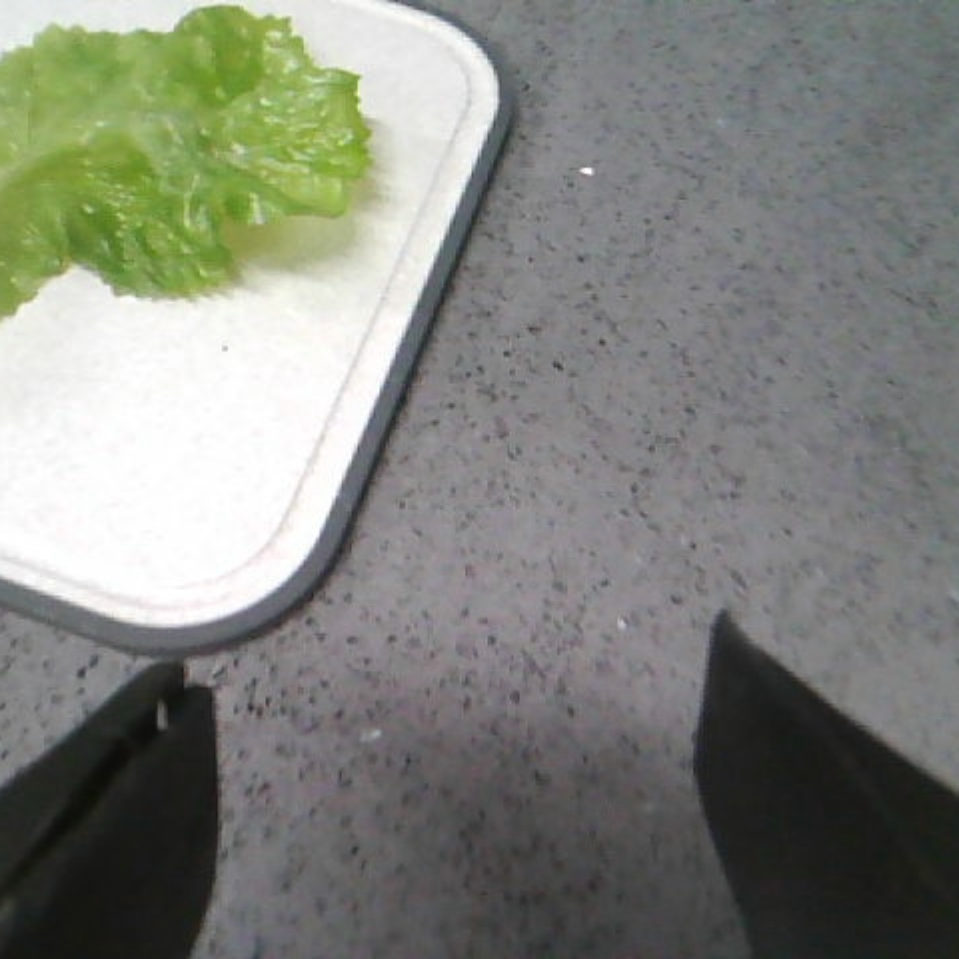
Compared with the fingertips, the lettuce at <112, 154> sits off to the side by ten centimetres left.
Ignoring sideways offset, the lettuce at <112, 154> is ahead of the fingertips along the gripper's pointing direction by nineteen centimetres.
